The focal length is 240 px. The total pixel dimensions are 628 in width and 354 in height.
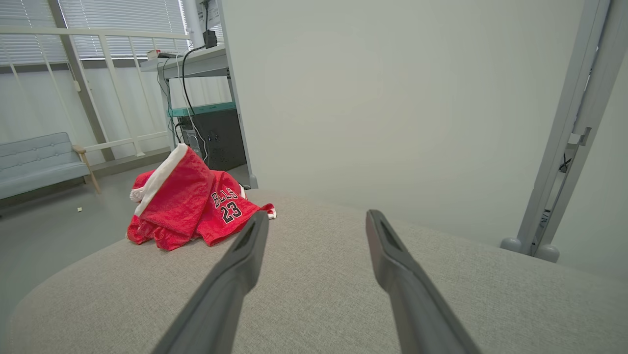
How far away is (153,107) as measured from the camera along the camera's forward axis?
2399mm

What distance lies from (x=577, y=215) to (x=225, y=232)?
0.701 meters

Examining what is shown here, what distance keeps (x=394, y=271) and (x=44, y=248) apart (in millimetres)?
1797

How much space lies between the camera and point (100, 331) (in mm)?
265

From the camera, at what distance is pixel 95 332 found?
0.264 metres

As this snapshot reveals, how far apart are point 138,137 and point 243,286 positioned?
2.879 metres

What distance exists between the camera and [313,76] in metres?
0.741

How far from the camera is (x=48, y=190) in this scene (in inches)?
73.47

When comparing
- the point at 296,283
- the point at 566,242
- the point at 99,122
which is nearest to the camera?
the point at 296,283

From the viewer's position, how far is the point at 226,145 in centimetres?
198.4

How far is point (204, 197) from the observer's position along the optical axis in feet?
1.326

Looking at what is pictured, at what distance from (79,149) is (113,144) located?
594 mm

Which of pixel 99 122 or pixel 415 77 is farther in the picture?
pixel 99 122

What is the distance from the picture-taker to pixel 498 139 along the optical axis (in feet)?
1.693

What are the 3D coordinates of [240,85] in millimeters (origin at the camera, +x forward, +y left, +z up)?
(950, 288, 440)

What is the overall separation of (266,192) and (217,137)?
1.501 m

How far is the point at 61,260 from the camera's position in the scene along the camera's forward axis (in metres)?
1.079

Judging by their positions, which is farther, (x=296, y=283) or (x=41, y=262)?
(x=41, y=262)

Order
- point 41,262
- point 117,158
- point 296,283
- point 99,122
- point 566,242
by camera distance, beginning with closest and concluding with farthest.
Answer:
point 296,283, point 566,242, point 41,262, point 99,122, point 117,158

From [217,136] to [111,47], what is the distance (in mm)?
1321

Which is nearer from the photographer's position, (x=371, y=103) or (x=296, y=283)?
(x=296, y=283)

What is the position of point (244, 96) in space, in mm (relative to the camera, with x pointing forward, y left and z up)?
(957, 272, 400)

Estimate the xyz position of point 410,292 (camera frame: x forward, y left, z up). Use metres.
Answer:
(0.068, -0.028, -0.027)
